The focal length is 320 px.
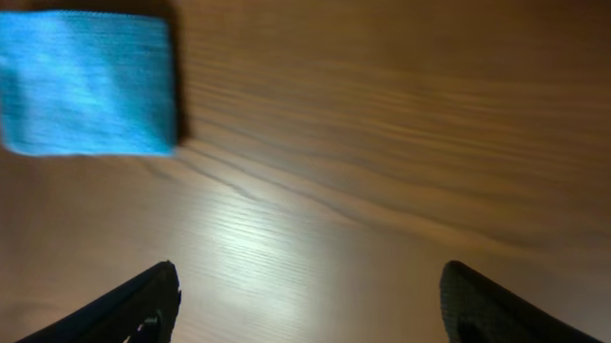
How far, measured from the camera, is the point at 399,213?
0.861 ft

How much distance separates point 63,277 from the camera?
348 mm

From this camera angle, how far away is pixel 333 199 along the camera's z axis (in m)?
0.27

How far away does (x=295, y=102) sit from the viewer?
257mm

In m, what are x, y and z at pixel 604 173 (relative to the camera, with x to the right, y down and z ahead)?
(0.216, 0.002, 0.228)

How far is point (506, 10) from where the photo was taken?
21.7cm

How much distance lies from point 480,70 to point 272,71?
155mm

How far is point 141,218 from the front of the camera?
1.017ft

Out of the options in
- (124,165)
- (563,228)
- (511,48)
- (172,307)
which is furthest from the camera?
(124,165)

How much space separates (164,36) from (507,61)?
258 mm

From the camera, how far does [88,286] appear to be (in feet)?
1.13

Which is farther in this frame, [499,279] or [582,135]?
[499,279]

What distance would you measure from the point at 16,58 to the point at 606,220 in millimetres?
470

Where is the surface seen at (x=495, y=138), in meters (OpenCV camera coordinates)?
(0.142, -0.025, 0.236)

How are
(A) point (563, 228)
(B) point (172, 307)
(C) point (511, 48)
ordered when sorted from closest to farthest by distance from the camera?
(B) point (172, 307) → (C) point (511, 48) → (A) point (563, 228)

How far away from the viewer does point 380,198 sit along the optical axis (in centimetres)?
26.3

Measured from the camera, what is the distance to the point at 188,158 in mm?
286

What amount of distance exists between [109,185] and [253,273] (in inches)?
6.51

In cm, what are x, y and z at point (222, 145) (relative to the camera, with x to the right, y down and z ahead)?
(-7.3, -2.3, 27.7)

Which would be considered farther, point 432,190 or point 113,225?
point 113,225

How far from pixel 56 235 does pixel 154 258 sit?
0.12 m

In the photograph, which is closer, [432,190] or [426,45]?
[426,45]
